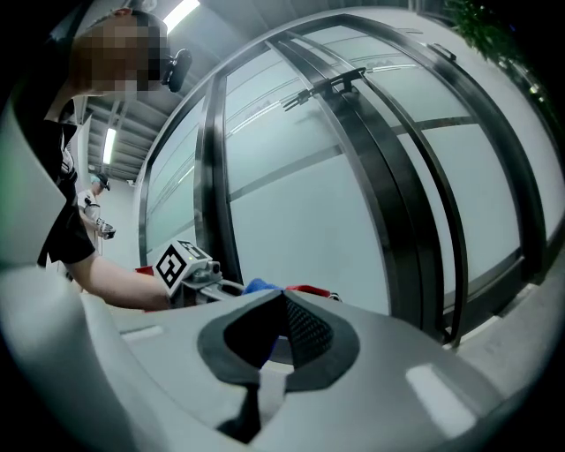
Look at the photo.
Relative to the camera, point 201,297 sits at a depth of 16 cm.
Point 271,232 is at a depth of 54 cm.
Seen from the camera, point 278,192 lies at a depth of 54 cm.
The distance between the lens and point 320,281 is 44 cm.
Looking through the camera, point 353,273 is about 40 cm away.
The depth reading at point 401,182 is 34 cm.
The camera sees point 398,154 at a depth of 35 cm.
